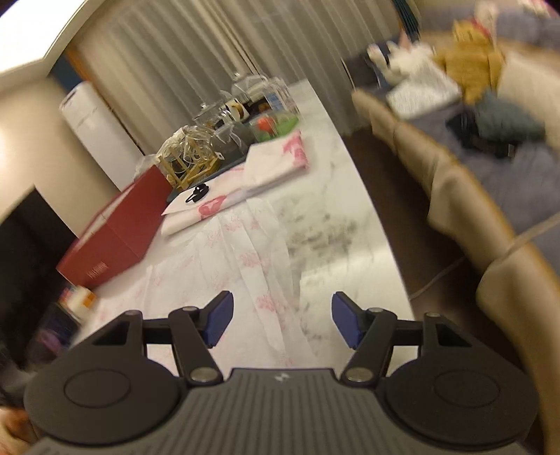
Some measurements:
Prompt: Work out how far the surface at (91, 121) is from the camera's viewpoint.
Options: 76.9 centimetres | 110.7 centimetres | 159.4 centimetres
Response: 159.4 centimetres

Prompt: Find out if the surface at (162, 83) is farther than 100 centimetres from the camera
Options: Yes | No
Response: Yes

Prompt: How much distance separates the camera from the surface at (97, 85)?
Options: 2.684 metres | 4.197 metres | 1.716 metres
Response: 1.716 metres

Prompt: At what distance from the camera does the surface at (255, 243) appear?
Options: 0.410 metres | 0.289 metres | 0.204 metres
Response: 0.289 metres

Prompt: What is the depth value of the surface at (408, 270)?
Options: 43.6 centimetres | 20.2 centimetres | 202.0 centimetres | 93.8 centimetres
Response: 93.8 centimetres

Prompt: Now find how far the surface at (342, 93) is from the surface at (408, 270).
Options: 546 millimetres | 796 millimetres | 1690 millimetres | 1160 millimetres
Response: 1690 millimetres

